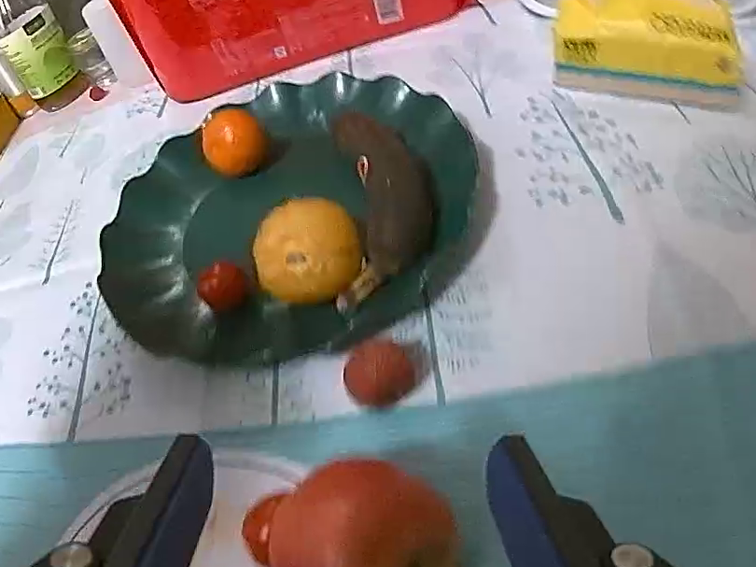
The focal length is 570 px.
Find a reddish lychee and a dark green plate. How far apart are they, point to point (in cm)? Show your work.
Reddish lychee: at (381, 371), depth: about 24.1 cm
Dark green plate: at (161, 252), depth: about 35.2 cm
Difference in the image plane: about 14.7 cm
Depth difference = 35.2 - 24.1 = 11.1 cm
Total distance = sqrt(difference in the image plane^2 + depth difference^2) = sqrt(14.7^2 + 11.1^2) = 18.4 cm
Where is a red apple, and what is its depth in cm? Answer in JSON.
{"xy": [362, 556], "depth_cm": 16.2}
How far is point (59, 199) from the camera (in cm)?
45.3
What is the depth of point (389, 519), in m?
0.168
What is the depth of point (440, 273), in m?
0.297
